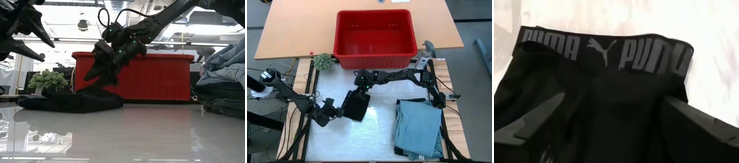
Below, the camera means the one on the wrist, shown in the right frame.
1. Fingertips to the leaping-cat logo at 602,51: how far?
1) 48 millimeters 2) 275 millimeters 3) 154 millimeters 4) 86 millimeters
4)
